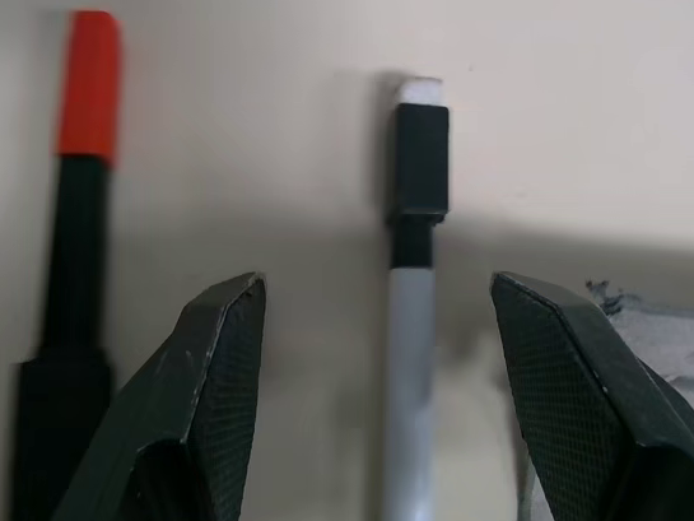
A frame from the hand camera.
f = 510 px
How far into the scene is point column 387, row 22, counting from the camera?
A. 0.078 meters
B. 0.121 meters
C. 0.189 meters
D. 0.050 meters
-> B. 0.121 meters
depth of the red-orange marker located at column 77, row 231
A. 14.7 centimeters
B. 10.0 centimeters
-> B. 10.0 centimeters
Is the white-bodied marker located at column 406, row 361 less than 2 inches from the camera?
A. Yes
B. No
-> B. No
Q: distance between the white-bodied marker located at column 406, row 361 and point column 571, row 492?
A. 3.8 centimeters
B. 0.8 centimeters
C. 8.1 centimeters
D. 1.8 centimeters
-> A. 3.8 centimeters
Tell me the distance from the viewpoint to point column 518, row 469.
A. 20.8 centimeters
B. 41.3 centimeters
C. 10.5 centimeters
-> C. 10.5 centimeters
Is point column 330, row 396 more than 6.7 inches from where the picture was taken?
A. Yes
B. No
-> B. No
